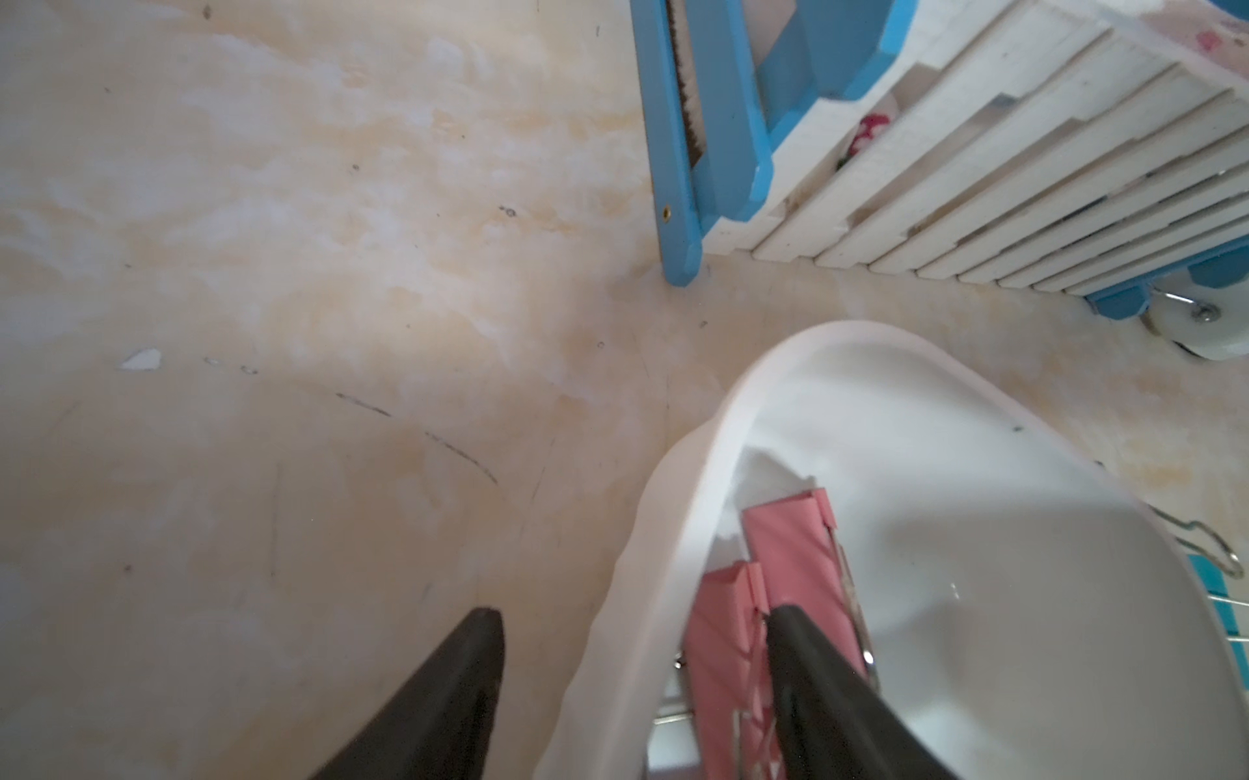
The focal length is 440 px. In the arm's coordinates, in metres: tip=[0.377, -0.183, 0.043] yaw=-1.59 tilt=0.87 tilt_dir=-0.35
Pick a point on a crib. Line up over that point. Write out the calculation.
Crib: at (1056, 166)
Spot straight below the gripper: (586, 613)
Gap right in the image ~ 0.136 m
Gap up in the image ~ 0.130 m
Image right, in the arm's axes = (cos(yaw), sin(yaw)) = (cos(-1.59), sin(-1.59)) = (-0.019, -1.000)
Image up, in the arm's axes = (-sin(yaw), cos(yaw)) = (1.000, -0.019)
Move = gap right * image right + gap up * image up = 0.136 * (-0.019, -1.000) + 0.130 * (1.000, -0.019) = (0.127, -0.138) m
Goal = tip + move = (0.377, -0.183) + (0.127, -0.138) = (0.504, -0.321) m
Distance to move = sqrt(0.127**2 + (-0.138)**2) = 0.188 m
Lined up already (within 0.02 m)? 0.188 >= 0.02, so no
